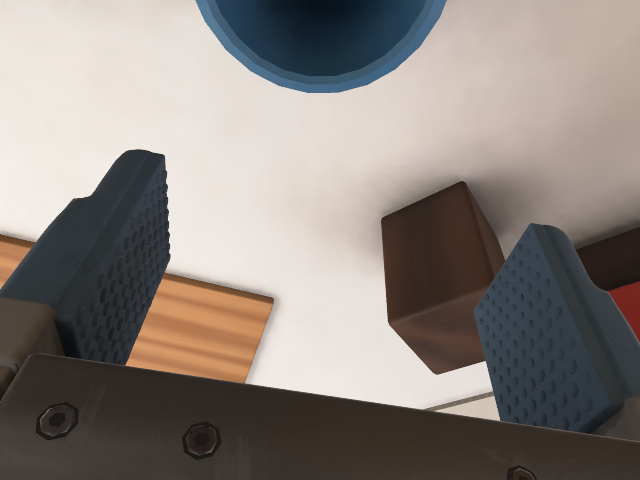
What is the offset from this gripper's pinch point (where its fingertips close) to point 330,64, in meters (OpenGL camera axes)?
(-0.002, 0.063, -0.033)

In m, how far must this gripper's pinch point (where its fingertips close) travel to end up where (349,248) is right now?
0.204

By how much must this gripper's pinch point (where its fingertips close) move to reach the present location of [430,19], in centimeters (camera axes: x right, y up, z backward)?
(2.9, 6.8, -1.1)

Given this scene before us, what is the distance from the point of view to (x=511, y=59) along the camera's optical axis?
0.239m

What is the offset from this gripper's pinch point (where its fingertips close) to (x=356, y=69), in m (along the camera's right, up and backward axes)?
(0.007, 0.058, -0.025)

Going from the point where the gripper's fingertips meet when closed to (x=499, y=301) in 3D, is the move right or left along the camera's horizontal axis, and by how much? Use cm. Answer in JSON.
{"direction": "right", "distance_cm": 4.6}

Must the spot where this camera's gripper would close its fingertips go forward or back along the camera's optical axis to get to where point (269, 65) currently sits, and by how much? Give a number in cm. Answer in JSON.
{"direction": "forward", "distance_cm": 2.4}

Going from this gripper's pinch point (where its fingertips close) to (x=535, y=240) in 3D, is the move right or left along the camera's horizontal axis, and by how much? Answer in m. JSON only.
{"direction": "right", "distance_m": 0.050}

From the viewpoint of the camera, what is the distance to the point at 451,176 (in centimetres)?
28.9

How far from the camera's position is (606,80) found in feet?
0.799

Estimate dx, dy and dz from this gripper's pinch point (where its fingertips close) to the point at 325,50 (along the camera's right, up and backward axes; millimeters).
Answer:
(-3, 71, -42)

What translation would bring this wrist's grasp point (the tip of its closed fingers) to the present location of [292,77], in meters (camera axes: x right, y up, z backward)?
(-0.015, 0.055, -0.026)

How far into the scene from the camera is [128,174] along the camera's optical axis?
105 mm

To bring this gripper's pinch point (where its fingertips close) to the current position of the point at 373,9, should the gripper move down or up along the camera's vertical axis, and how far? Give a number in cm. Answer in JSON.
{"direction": "up", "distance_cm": 9.4}

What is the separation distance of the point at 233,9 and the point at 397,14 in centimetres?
5.7

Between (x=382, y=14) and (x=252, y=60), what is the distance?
0.191ft

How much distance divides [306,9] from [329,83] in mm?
67

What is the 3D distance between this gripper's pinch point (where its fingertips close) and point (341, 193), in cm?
17.4

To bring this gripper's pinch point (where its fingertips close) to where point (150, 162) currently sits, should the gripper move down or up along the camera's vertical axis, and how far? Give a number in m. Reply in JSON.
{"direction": "up", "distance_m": 0.019}

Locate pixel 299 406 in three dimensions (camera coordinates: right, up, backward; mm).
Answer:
(-3, -23, -65)
